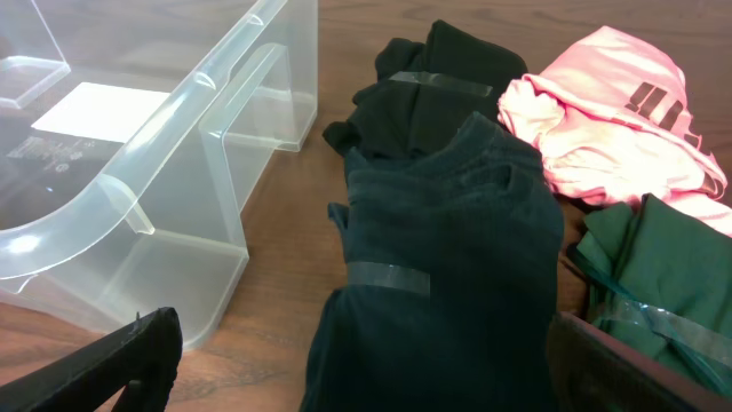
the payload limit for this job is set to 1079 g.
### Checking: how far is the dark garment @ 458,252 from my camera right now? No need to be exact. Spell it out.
twenty-one centimetres

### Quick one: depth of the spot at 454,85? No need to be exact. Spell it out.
twenty-nine centimetres

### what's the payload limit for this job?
1079 g

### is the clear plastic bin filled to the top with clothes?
no, there aren't any clothes piled up in the bin.

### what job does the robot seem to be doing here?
it looks like it's packing folded, taped-up clothes into a clear plastic bin.

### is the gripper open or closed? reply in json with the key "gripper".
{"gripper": "open"}

